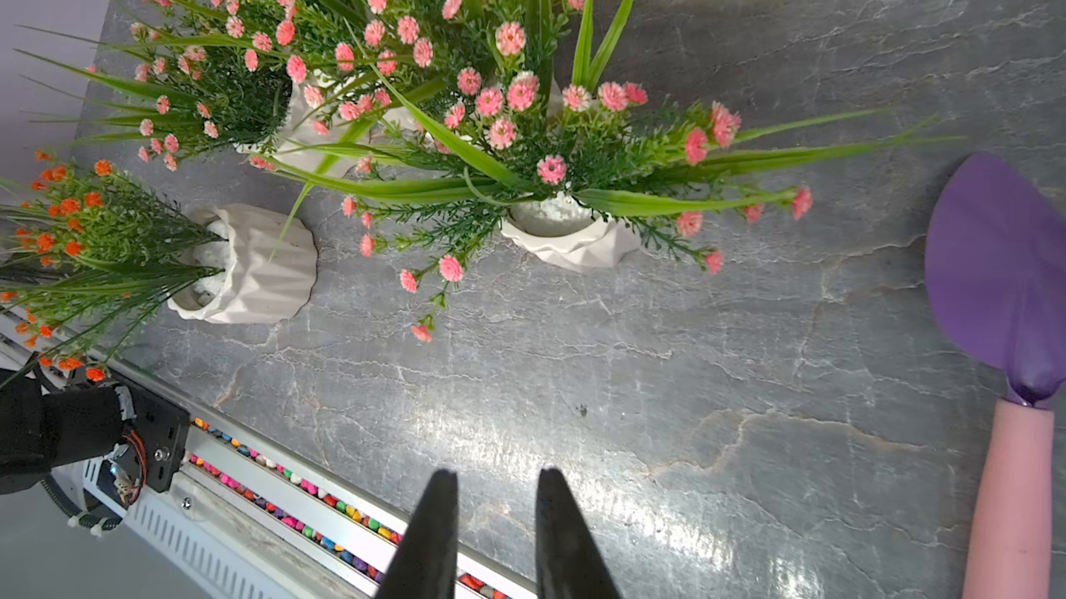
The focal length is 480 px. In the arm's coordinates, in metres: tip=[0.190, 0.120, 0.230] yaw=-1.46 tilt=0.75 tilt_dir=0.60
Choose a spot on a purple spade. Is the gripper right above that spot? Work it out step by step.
Purple spade: pixel (1017, 301)
Spot straight below the gripper: (635, 382)
Gap right in the picture: about 0.168 m
Gap up in the picture: about 0.044 m
Picture right, in the arm's axes = (cos(yaw), sin(yaw)) = (cos(-1.46), sin(-1.46)) = (0.111, -0.994)
Picture up, in the arm's axes = (-sin(yaw), cos(yaw)) = (0.994, 0.111)
Move = gap right * picture right + gap up * picture up = 0.168 * (0.111, -0.994) + 0.044 * (0.994, 0.111) = (0.062, -0.162) m
New position = tip + move = (0.190, 0.120) + (0.062, -0.162) = (0.252, -0.042) m
Length of the move = sqrt(0.062^2 + (-0.162)^2) = 0.173 m
Lined up (within 0.02 m)? 0.173 >= 0.02, so no
